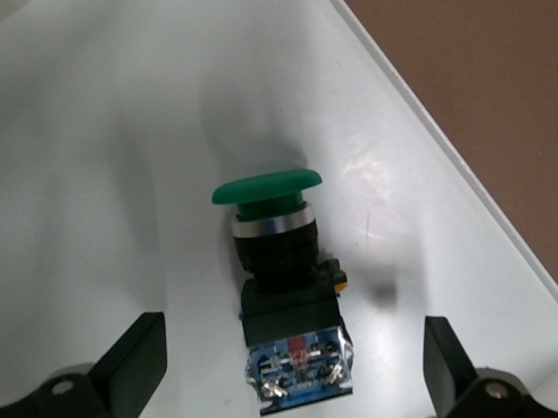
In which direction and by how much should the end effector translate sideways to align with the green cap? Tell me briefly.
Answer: About 0.010 metres to the left, I think.
